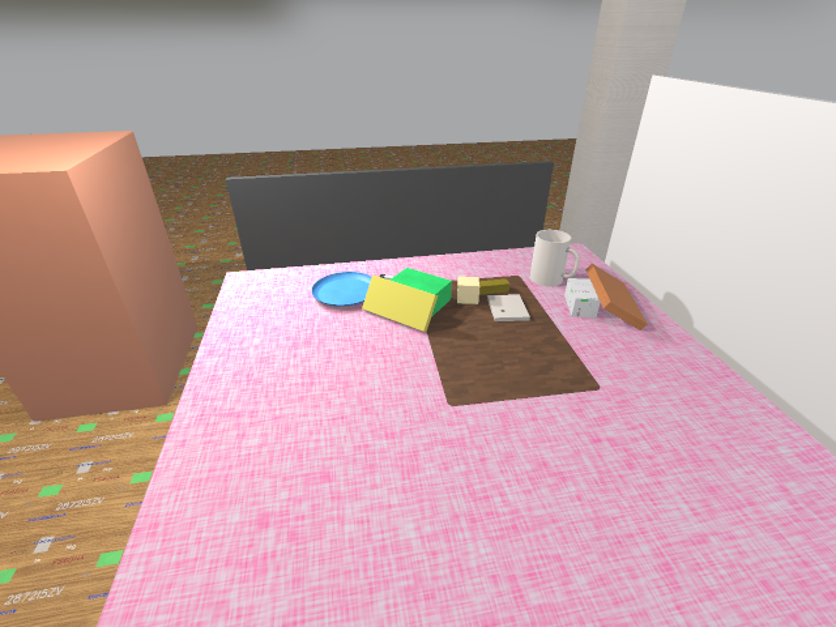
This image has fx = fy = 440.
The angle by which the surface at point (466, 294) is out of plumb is 0 degrees.
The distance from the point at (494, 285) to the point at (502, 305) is 6.7 cm.
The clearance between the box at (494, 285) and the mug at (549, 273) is 7.8 cm.
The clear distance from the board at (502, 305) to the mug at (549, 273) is 8.8 cm.
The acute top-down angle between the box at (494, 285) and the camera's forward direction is 79 degrees.
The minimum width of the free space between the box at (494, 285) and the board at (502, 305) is 2.0 cm.
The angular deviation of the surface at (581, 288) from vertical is 90 degrees.
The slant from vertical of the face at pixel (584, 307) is 0 degrees.
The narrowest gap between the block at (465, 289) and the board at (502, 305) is 2.1 cm.
